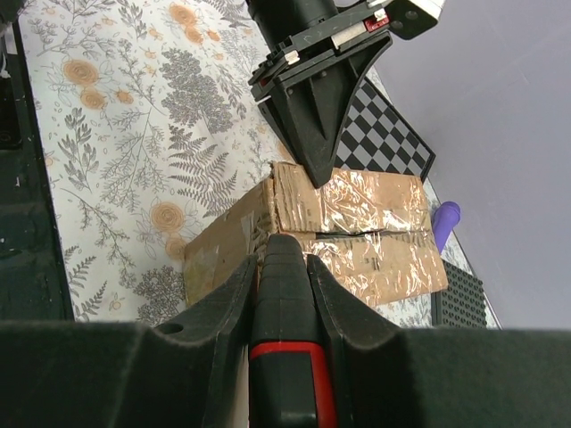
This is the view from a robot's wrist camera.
What's the distance to the spot at pixel (229, 404) from the camera position, in m? Just the number. Answer: 0.075
which one closer to camera, the box @ (348, 224) or the spot at pixel (517, 220)? Answer: box @ (348, 224)
Is it the case that the spot at pixel (406, 210) is closer to the camera than the spot at pixel (161, 267)? True or false? Answer: True.
Could you estimate how far the spot at pixel (182, 145) is from the camera, in m? Just the number. Answer: 0.474
How far off is the spot at pixel (538, 138) from whoever took this picture, in m? Just the number. Answer: 0.637
Is it more than 0.3m from the camera to the spot at pixel (384, 168)? True or false? Answer: True.
